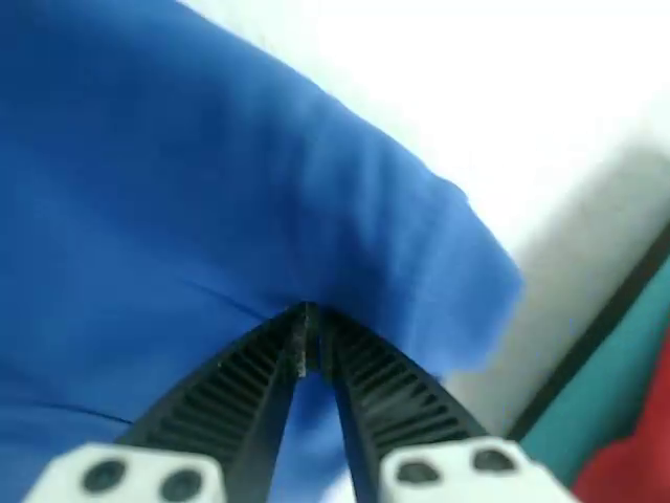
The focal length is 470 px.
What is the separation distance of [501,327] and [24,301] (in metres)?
0.144

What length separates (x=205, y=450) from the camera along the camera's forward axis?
8.2 cm

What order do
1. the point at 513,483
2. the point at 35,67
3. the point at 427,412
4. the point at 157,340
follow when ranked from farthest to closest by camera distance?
the point at 157,340 > the point at 35,67 > the point at 427,412 > the point at 513,483

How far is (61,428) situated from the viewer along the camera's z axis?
14.4 centimetres

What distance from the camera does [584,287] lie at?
0.154m

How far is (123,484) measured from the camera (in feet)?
0.224

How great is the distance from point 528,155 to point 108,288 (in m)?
0.131

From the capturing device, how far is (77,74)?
123 mm

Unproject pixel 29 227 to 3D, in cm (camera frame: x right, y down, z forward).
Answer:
(-8.7, -0.7, 13.1)

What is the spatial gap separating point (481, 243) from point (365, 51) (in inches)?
2.57

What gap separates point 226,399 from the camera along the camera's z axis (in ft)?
0.309

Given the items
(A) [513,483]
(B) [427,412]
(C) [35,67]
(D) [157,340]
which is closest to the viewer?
(A) [513,483]

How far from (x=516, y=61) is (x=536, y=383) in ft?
0.340

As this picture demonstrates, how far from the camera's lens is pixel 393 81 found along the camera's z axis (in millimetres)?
136

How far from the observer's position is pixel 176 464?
0.072 metres

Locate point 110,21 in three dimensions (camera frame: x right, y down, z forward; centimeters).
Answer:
(-5.9, -5.8, 12.0)

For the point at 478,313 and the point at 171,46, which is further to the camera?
the point at 478,313

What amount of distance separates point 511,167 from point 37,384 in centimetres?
15.7

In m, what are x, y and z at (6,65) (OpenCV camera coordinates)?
(-0.086, -0.048, 0.120)

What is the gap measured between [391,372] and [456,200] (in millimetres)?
57

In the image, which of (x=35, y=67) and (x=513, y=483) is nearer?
(x=513, y=483)

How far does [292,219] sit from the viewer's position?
13.7 cm

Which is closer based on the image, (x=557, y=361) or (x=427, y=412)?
(x=427, y=412)
